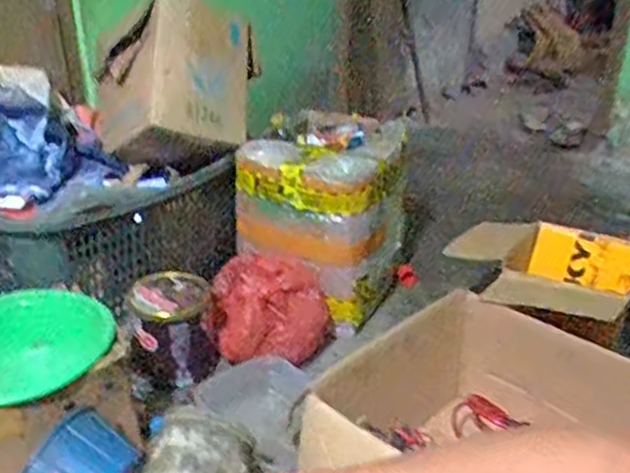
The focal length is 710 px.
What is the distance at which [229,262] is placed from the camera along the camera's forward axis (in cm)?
136.6

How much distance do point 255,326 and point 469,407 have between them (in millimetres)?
398

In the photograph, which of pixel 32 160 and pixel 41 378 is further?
pixel 32 160

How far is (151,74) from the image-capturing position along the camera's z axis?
1.28 m

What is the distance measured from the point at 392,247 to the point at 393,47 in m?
0.41

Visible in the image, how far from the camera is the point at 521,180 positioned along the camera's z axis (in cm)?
147.7

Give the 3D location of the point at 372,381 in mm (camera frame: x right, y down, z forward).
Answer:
(86, 219, 1071)

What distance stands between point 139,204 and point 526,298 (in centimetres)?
67.2

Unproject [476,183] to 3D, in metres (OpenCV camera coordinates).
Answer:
(0.322, -0.106, 1.444)

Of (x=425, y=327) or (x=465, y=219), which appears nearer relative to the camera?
(x=425, y=327)

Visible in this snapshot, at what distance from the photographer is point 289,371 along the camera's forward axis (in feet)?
4.02

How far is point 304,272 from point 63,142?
1.734 ft

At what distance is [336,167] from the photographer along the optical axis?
1.26 metres

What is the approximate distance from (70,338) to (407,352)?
0.52m

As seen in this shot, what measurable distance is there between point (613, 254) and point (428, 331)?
0.36m

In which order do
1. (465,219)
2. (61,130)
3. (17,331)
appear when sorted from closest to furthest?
(17,331) < (61,130) < (465,219)

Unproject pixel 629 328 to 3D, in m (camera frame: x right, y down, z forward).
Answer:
(0.459, 0.135, 1.056)

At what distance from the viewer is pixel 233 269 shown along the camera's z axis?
4.471 ft

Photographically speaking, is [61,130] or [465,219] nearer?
[61,130]

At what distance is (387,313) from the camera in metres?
1.36

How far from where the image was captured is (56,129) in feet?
4.45

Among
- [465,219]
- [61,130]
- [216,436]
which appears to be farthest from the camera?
[465,219]

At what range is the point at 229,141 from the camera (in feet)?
4.22
